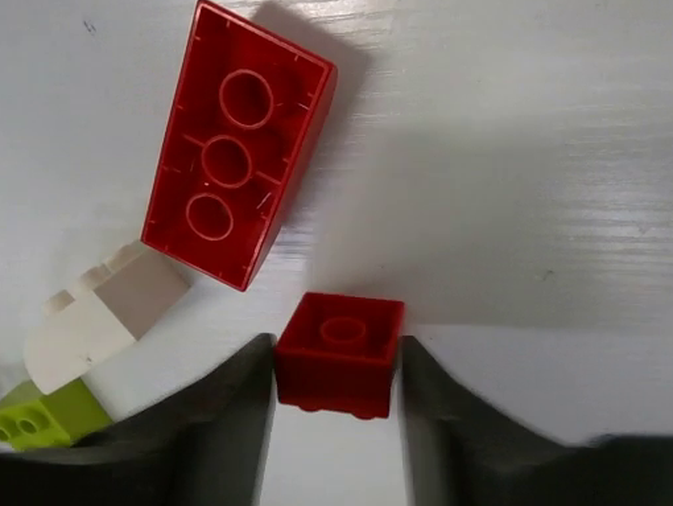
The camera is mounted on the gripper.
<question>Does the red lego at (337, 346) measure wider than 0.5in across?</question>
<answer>Yes</answer>
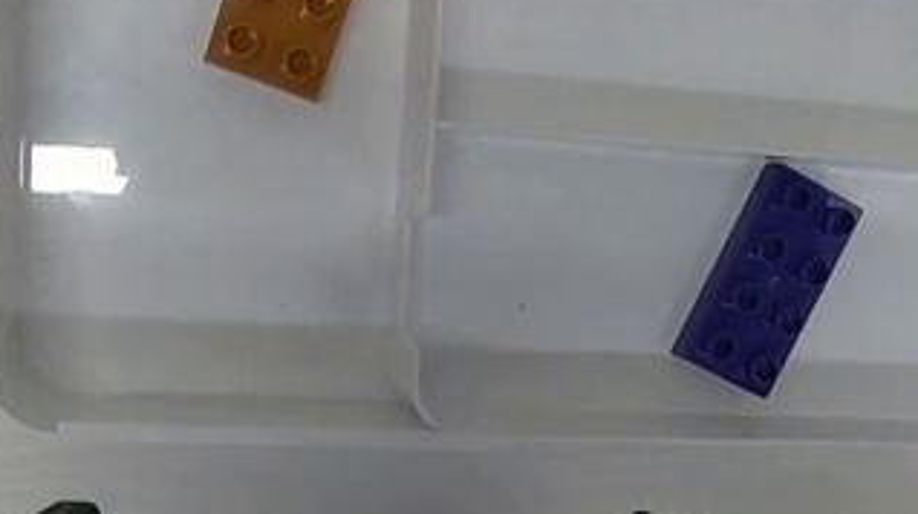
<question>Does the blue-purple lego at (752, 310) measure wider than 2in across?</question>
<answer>No</answer>
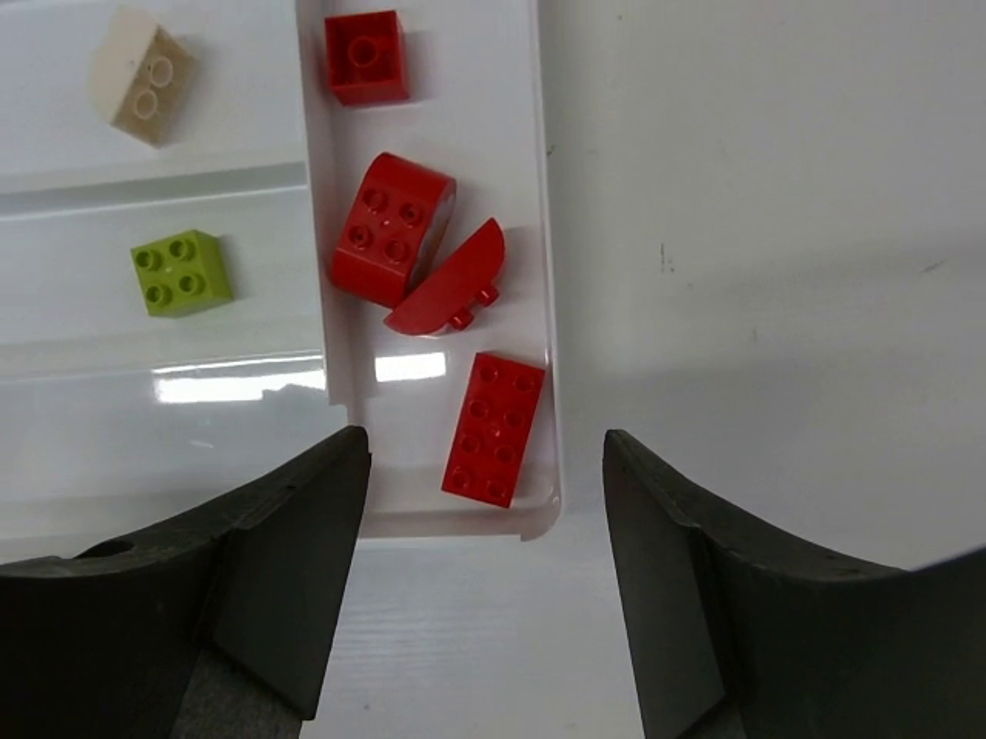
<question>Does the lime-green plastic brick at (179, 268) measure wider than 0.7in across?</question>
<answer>Yes</answer>
